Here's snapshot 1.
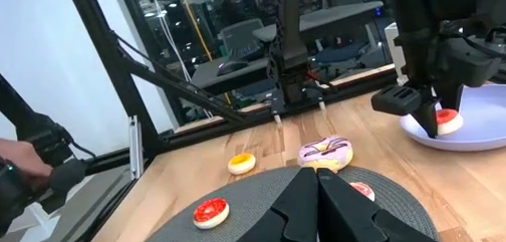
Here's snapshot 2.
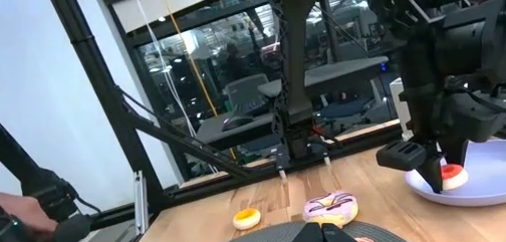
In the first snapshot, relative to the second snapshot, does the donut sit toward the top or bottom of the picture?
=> top
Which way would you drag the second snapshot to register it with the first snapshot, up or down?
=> up
